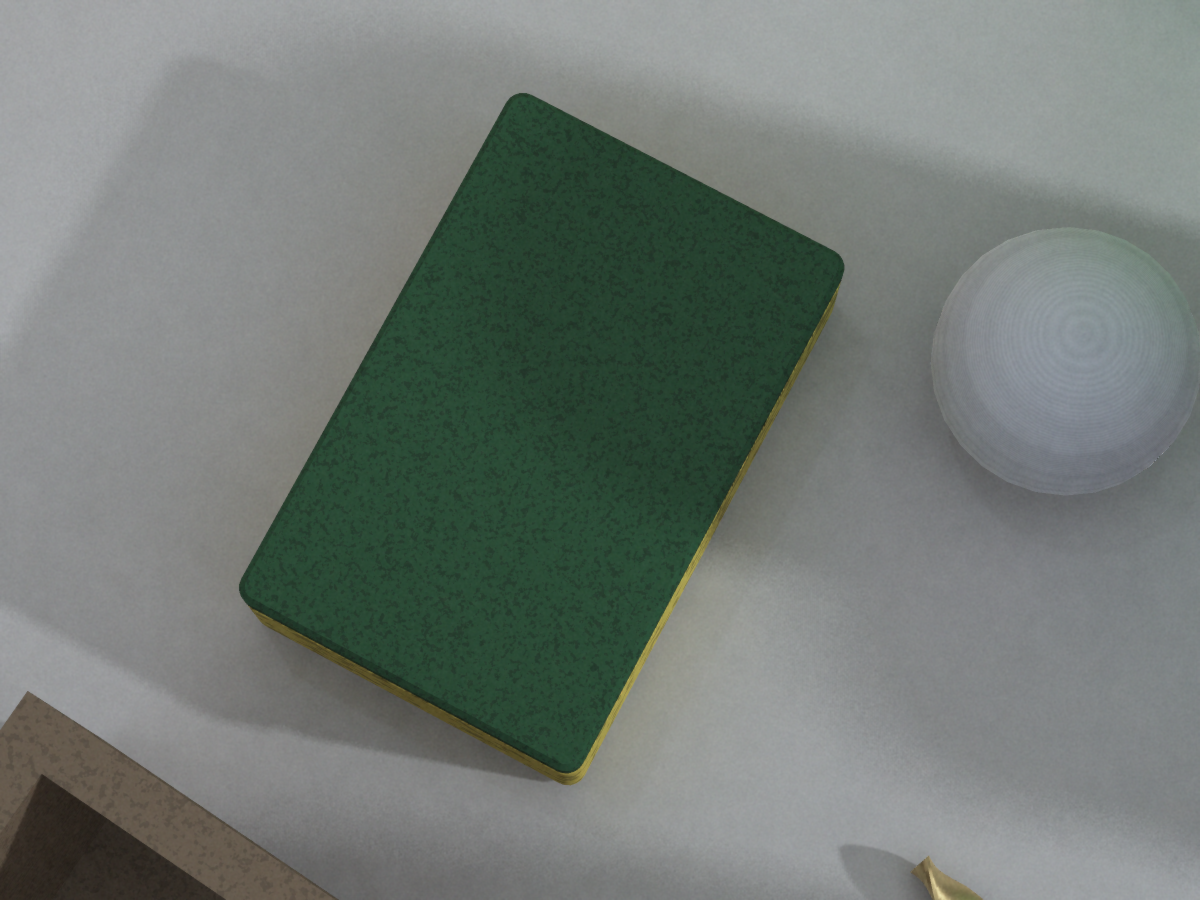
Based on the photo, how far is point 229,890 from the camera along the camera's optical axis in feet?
1.611

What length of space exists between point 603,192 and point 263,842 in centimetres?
11.9

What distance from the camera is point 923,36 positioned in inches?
23.23

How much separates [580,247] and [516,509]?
43 mm

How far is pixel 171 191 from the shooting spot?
0.586 meters

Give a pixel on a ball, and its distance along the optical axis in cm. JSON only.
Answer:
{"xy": [1066, 361], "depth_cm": 53.7}

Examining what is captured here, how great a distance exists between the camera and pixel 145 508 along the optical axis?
1.891ft

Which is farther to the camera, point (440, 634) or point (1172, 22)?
point (1172, 22)

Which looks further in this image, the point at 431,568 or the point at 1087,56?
the point at 1087,56

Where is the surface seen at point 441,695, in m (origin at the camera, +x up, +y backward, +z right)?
(-0.038, -0.541, -0.025)

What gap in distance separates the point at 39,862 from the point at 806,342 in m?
0.144

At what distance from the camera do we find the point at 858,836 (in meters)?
0.567

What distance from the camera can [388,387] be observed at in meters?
0.549

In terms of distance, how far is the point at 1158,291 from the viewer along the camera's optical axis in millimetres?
545

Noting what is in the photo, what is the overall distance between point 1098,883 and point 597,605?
0.096 metres

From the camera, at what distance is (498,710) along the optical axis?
540mm

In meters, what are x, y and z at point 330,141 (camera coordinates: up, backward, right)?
(0.052, -0.587, -0.045)
